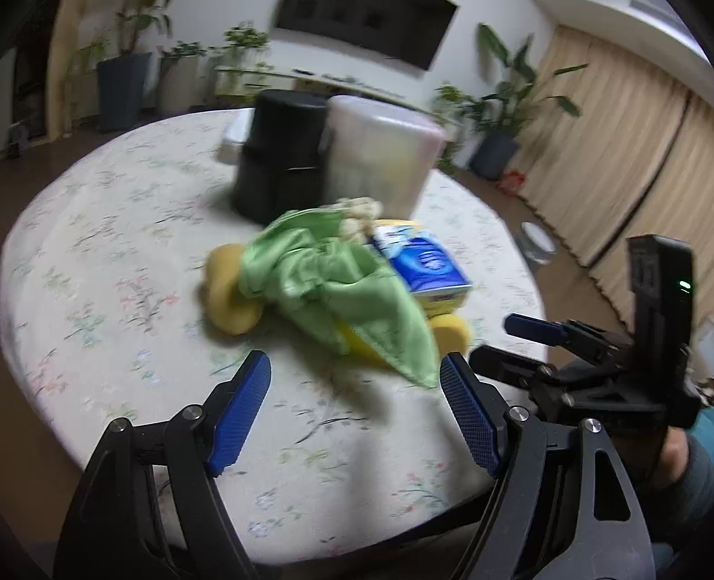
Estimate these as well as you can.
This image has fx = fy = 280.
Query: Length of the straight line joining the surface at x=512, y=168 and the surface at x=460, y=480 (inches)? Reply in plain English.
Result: 129.3 inches
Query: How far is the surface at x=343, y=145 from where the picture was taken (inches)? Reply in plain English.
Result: About 8.6 inches from the camera.
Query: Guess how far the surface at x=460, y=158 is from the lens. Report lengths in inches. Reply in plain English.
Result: Roughly 92.5 inches.
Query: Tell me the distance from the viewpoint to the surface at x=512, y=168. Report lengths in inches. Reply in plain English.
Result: 100.9 inches, roughly.
